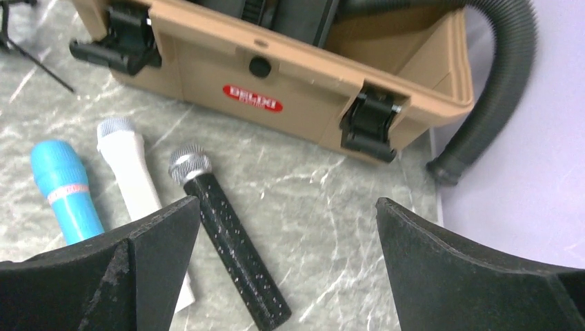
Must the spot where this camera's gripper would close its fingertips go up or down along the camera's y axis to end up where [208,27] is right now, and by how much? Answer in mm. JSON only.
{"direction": "up", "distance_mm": 144}

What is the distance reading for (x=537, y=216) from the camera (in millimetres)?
333

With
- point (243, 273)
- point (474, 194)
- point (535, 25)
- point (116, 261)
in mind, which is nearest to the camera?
point (116, 261)

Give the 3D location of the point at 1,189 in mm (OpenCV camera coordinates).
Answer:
(-330, 28, 330)

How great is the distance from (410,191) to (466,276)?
408mm

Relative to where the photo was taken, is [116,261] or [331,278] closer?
[116,261]

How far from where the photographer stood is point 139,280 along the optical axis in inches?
3.67

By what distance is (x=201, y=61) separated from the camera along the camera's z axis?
334mm

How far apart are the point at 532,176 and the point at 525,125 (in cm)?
7.0

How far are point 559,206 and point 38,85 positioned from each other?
0.642m

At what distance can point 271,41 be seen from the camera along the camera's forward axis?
282 millimetres

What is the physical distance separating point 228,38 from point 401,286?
249 mm

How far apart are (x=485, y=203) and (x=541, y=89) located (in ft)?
0.523

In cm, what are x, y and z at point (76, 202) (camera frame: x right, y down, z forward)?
(-23.0, 4.0, 30.8)

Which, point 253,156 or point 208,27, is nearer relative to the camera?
point 208,27

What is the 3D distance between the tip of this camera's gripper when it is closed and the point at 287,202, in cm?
25.2

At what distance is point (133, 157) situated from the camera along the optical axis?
1.117 ft

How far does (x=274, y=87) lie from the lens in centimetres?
34.8

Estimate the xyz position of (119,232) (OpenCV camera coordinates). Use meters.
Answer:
(-0.058, 0.022, 0.097)

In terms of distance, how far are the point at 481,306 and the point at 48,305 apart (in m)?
0.090

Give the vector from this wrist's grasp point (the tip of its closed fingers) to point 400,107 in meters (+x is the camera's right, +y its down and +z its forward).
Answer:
(0.111, -0.076, 0.156)

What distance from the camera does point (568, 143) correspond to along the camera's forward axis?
1.040ft

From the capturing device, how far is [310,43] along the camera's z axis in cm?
42.5

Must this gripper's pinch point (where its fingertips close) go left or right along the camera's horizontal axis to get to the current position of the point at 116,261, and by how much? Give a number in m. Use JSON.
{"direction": "left", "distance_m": 0.044}

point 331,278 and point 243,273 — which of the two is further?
point 331,278

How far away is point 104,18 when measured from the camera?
11.23 inches

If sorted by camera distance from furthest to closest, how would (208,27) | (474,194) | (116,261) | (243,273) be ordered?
(474,194), (243,273), (208,27), (116,261)
